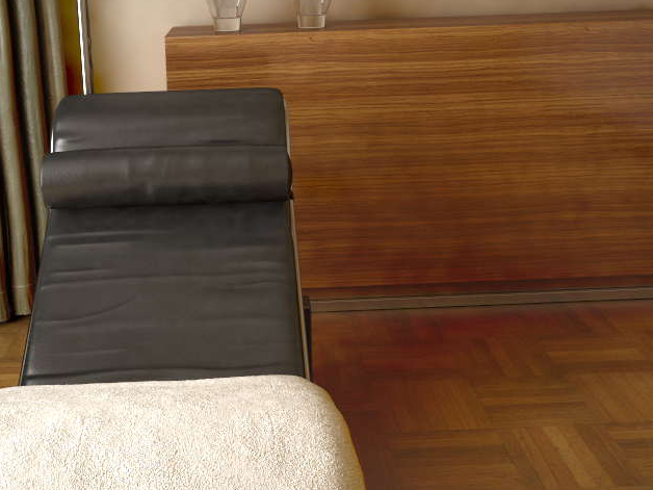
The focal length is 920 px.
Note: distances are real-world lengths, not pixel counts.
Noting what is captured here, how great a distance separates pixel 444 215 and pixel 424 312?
1.03ft

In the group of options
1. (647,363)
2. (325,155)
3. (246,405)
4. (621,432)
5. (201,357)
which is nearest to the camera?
(246,405)

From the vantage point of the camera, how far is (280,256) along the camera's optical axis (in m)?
2.05

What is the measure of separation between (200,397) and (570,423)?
1218 millimetres

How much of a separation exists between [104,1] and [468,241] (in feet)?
4.79

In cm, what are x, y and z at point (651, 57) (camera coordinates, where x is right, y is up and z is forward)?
(99, 57, 284)

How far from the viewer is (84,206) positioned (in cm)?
206

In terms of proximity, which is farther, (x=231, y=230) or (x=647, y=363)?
(x=647, y=363)

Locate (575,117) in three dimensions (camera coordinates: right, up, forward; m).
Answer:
(0.77, 0.40, 2.88)

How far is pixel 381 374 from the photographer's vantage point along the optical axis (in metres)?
2.58

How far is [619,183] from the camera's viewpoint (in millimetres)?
2956

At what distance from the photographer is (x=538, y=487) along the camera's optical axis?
2.08 m

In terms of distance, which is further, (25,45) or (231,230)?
(25,45)

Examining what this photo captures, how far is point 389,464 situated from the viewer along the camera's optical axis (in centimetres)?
216

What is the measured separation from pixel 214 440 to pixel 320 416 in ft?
0.51

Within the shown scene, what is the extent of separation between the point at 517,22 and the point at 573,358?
101cm

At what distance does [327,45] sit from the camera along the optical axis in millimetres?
2730

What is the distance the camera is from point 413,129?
2836 millimetres

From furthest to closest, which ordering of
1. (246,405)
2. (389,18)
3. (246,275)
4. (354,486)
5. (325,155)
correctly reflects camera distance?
(389,18) > (325,155) > (246,275) > (246,405) > (354,486)

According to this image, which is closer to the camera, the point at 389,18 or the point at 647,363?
the point at 647,363

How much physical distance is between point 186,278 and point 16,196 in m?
1.09

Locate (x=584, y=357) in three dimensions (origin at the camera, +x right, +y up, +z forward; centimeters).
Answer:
(71, -30, 268)

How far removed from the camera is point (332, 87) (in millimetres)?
2770
